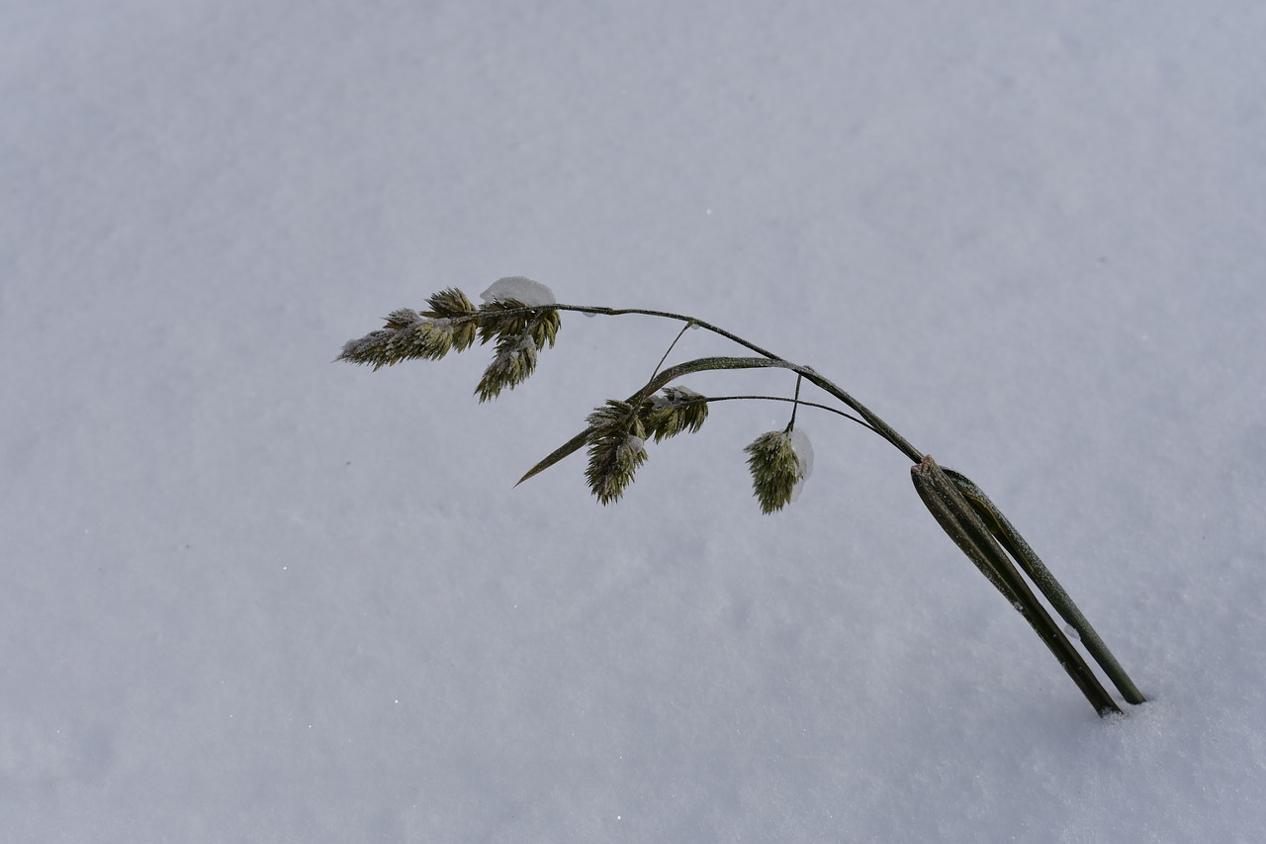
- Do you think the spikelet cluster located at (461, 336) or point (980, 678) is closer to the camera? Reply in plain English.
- Looking at the spikelet cluster located at (461, 336) and point (980, 678), the camera sits closer to the spikelet cluster located at (461, 336).
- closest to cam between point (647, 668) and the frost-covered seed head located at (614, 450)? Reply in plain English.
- Weighing point (647, 668) against the frost-covered seed head located at (614, 450) for camera distance, the nearer is the frost-covered seed head located at (614, 450).
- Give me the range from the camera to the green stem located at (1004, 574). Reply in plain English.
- The green stem located at (1004, 574) sits 10.5 in from the camera.
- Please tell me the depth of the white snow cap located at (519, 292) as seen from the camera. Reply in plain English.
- The estimated depth of the white snow cap located at (519, 292) from the camera is 10.2 in.
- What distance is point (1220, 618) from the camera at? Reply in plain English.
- The distance from the camera to point (1220, 618) is 12.7 in.
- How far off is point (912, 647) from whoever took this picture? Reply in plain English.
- The picture puts point (912, 647) at a depth of 13.4 in.
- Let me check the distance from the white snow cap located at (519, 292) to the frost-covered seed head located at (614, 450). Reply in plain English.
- In the real scene, the white snow cap located at (519, 292) and the frost-covered seed head located at (614, 450) are separated by 1.6 in, point to point.
